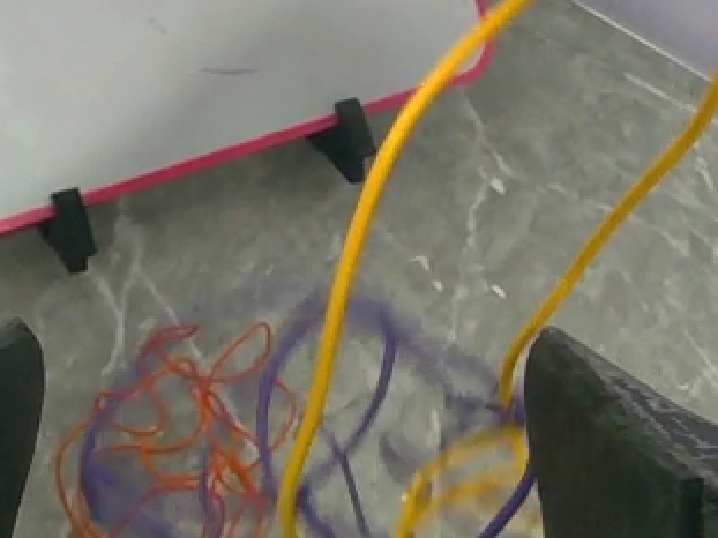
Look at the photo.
farther from viewpoint the surface at (98, 220) vs the surface at (668, 426): The surface at (98, 220).
the surface at (435, 45) camera range: 20.9 in.
distance camera to the surface at (40, 188): 17.3 in.
distance camera to the surface at (165, 185): 19.7 in.
sensor-to-surface at (222, 361) distance: 17.5 in.
